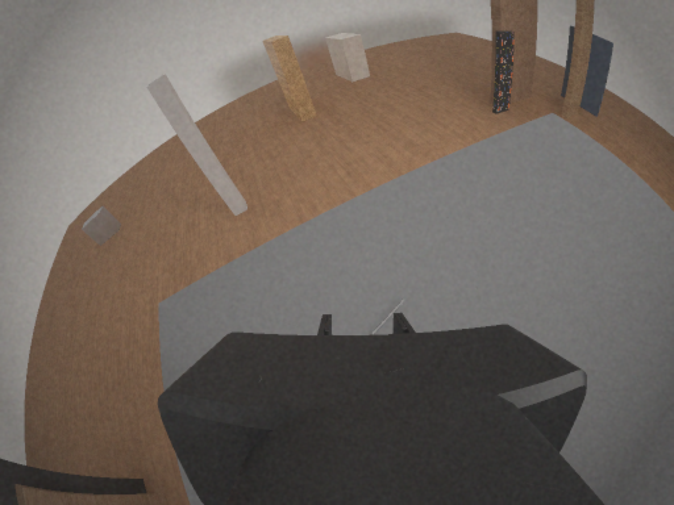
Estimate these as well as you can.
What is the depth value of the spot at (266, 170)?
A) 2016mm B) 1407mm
A) 2016mm
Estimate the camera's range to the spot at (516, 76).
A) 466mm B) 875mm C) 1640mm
C) 1640mm
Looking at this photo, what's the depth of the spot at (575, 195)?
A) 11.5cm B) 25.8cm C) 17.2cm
B) 25.8cm
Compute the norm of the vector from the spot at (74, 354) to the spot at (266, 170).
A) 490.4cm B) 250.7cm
B) 250.7cm
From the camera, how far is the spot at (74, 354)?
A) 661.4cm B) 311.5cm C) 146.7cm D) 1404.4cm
C) 146.7cm
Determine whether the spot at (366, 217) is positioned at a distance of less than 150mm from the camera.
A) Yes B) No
B) No
